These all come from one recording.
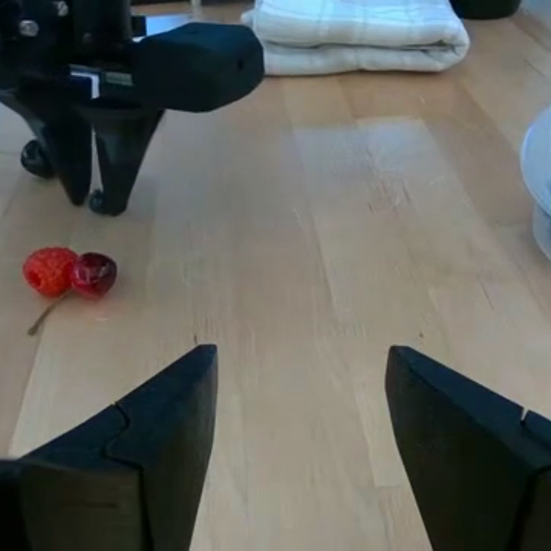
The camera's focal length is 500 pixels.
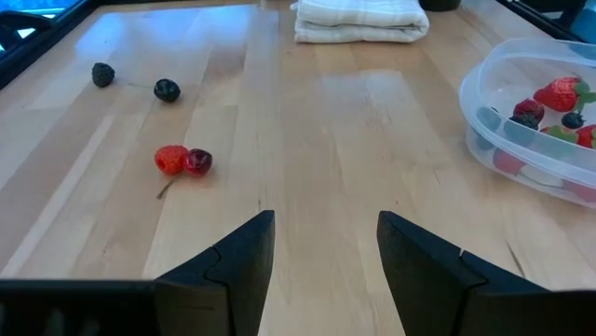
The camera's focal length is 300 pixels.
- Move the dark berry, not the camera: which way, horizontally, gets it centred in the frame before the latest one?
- Right
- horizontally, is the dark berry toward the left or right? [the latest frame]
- Right
